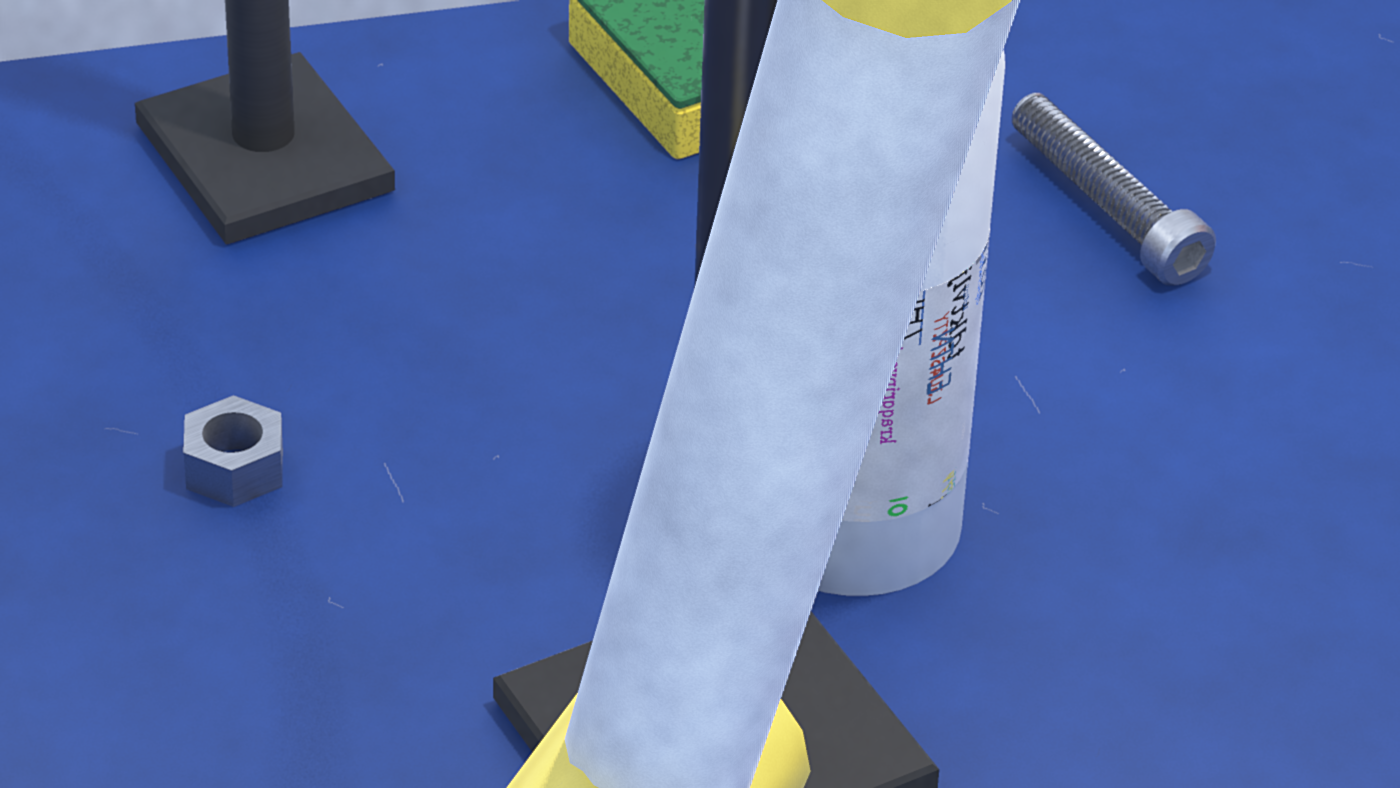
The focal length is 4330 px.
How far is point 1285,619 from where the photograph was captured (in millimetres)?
1698

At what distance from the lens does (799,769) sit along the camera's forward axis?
4.591 feet

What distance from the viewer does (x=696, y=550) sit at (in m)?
1.257

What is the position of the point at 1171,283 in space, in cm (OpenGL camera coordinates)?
(20.1, 4.7, -184.1)

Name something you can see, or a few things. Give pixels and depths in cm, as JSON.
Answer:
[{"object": "bolt", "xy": [1118, 193], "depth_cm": 185.7}]

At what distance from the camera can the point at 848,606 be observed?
5.565ft

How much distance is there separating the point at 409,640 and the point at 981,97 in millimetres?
593

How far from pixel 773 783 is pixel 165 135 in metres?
0.608

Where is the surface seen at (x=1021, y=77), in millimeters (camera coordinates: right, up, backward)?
(145, 143, -1954)

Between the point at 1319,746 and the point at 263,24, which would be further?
the point at 263,24

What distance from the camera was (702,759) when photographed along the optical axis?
52.11 inches

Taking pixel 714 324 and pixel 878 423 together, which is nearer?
pixel 714 324

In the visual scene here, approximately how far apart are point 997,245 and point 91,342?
38.9 centimetres

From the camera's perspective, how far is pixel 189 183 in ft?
6.122

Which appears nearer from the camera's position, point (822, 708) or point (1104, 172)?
point (822, 708)

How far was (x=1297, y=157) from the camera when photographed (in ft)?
6.286

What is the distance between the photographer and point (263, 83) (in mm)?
1849

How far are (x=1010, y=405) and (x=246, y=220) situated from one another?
336mm
